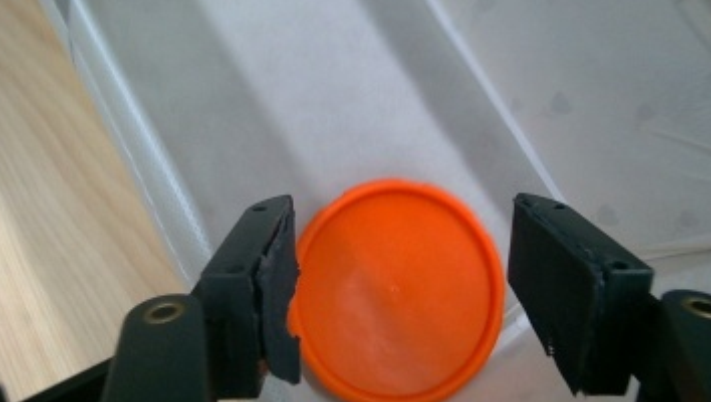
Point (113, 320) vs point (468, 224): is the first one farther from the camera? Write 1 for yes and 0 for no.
0
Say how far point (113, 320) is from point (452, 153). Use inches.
Approx. 10.3 in
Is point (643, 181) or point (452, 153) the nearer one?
Point (643, 181)
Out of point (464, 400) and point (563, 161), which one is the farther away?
Point (563, 161)
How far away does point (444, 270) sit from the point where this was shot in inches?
Approx. 11.8 in
